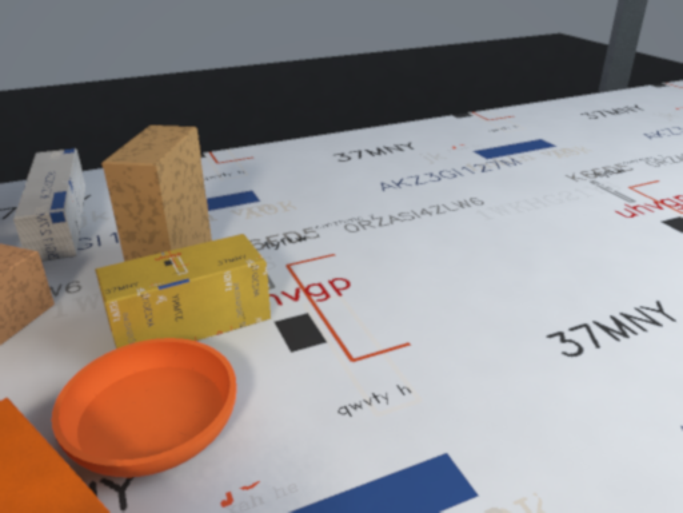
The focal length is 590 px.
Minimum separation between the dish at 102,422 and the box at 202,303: 0.6 cm
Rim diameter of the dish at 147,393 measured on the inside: 6.5 cm
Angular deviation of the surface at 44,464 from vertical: 90 degrees
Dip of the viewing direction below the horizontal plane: 31 degrees
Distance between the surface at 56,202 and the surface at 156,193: 10.5 cm
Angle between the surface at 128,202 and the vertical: 0 degrees
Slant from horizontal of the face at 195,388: 0 degrees
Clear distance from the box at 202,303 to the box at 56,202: 8.2 cm
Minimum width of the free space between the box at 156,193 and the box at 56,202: 5.2 cm
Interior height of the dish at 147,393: 1.1 cm
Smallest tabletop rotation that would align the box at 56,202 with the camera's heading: 17 degrees
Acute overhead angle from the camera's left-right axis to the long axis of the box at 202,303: 27 degrees
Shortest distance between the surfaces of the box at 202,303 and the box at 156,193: 0.5 cm
